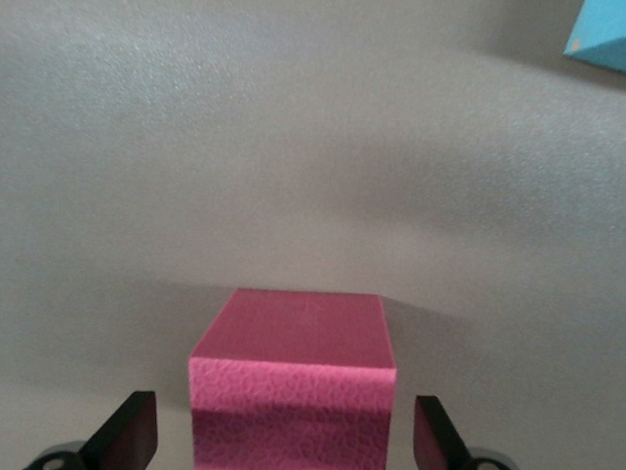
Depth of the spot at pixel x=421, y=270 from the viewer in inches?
6.9 inches

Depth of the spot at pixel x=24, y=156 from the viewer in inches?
6.8 inches

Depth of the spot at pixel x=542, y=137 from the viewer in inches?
6.3 inches

